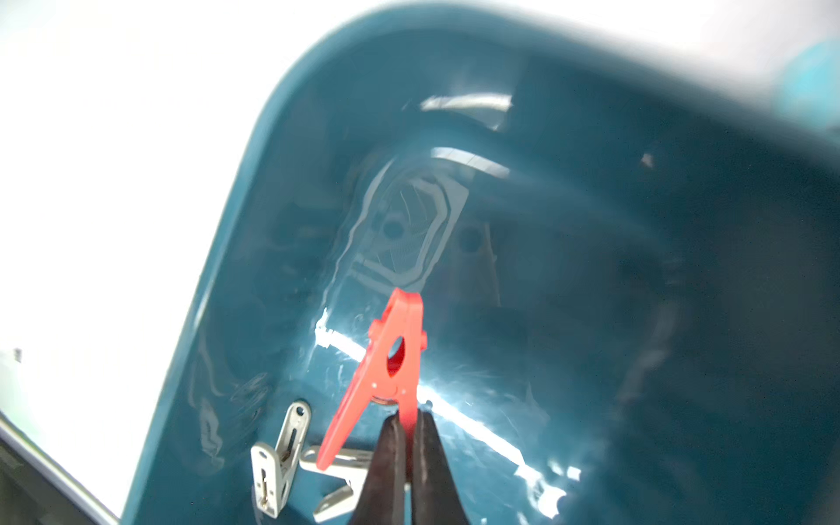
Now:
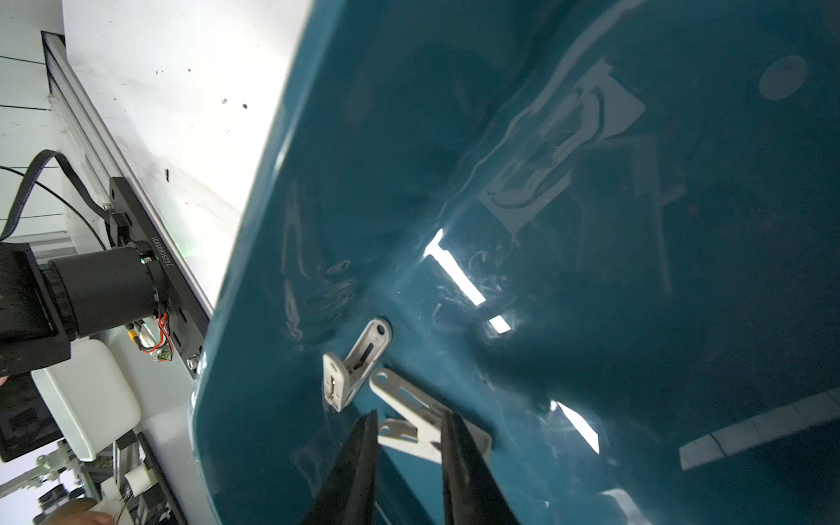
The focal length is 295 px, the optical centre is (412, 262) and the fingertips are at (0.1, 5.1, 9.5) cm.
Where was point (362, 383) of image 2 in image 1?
[294, 471]
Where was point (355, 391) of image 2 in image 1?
[288, 484]
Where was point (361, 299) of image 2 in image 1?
[275, 390]
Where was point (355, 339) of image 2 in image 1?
[278, 431]
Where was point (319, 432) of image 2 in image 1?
out of view
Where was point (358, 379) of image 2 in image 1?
[289, 468]
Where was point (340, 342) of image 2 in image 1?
[265, 440]
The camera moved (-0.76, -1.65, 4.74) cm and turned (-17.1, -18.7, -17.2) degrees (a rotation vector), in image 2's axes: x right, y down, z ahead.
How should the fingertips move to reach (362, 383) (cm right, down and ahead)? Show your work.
In image 1: (294, 471)
Lens distortion: small, but non-square pixels can throw off triangulation
Estimated depth ≈ 14.4 cm
Right of the camera ≈ -2.4 cm
Down from the camera ≈ 5.5 cm
From the fingertips = (right, down, depth) − fingertips = (-2.4, 5.5, 14.4) − (0.1, 5.1, 9.5) = (-2.5, 0.4, 4.9) cm
Would the fingertips close on that exact spot? no
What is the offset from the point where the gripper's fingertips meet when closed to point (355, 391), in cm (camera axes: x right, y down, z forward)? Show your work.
In image 1: (288, 484)
Lens distortion: small, but non-square pixels can throw off triangulation
Estimated depth ≈ 13.9 cm
Right of the camera ≈ -2.7 cm
Down from the camera ≈ 5.7 cm
From the fingertips = (right, down, depth) − fingertips = (-2.7, 5.7, 13.9) − (0.1, 5.1, 9.5) = (-2.8, 0.6, 4.4) cm
Would the fingertips close on that exact spot? no
